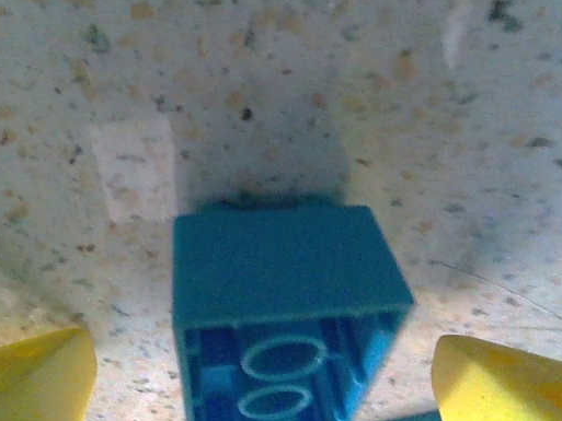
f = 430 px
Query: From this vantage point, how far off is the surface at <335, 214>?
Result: 69 millimeters
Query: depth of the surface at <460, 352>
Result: 84 millimeters
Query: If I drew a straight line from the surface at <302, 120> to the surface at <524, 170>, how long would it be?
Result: 43 millimeters
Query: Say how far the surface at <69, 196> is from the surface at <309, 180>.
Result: 39 millimeters
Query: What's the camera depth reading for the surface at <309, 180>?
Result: 71 millimeters
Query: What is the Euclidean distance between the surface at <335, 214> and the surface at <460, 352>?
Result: 40 millimeters
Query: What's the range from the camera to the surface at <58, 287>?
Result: 79 millimeters
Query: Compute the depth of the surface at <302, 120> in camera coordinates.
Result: 63 millimeters
